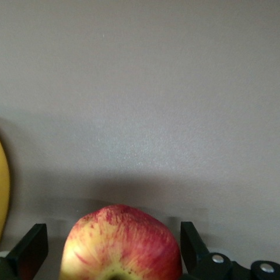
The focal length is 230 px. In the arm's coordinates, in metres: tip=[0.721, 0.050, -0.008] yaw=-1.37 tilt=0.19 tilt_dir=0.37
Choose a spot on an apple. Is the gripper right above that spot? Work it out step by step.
Apple: pixel (122, 248)
Spot straight below the gripper: (115, 227)
Error right in the image ~ 0.009 m
Error up in the image ~ 0.005 m (measured parallel to the ground, though from here the point appears below the landing spot)
Image right, in the arm's axes = (cos(yaw), sin(yaw)) = (cos(-1.37), sin(-1.37)) = (0.199, -0.980)
Image up, in the arm's axes = (-sin(yaw), cos(yaw)) = (0.980, 0.199)
Move = error right * image right + error up * image up = 0.009 * (0.199, -0.980) + 0.005 * (0.980, 0.199) = (0.007, -0.008) m
New position = tip + move = (0.721, 0.050) + (0.007, -0.008) = (0.728, 0.042) m
Distance to move = sqrt(0.007**2 + (-0.008)**2) = 0.011 m
Lined up (within 0.02 m)? 0.011 < 0.02, so yes
